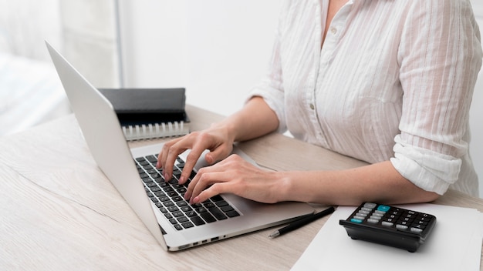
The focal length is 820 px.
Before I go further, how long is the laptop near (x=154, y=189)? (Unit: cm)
44
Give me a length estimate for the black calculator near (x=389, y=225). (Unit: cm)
14
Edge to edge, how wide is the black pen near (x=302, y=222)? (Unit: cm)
1
